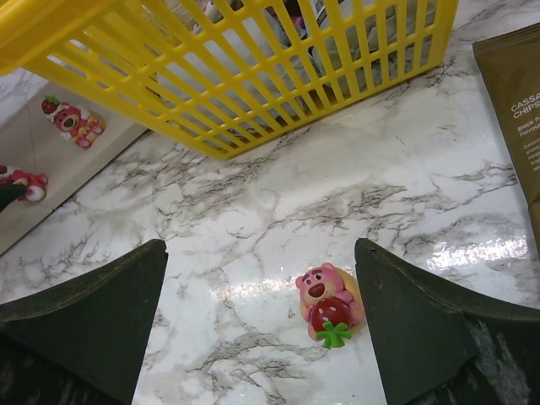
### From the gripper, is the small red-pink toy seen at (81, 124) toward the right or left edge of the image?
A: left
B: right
A: left

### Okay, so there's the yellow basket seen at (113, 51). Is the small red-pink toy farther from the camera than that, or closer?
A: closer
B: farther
B: farther

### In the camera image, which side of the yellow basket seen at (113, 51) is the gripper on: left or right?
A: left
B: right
B: right

